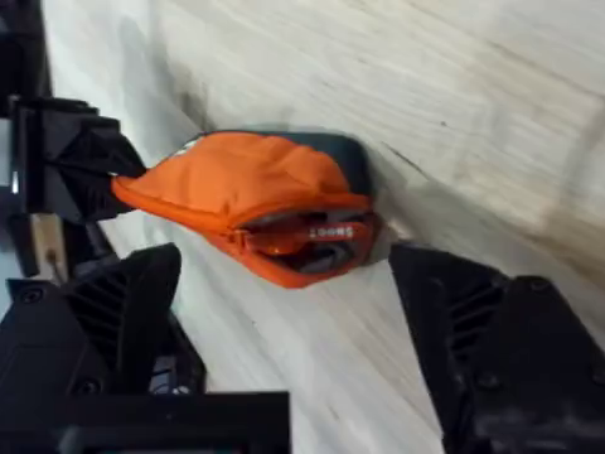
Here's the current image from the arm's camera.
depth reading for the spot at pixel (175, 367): 0.59m.
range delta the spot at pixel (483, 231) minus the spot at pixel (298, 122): -0.09m.
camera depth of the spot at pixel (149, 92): 0.49m.
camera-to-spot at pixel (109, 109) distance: 0.61m.
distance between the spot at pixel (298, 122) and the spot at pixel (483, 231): 0.14m.
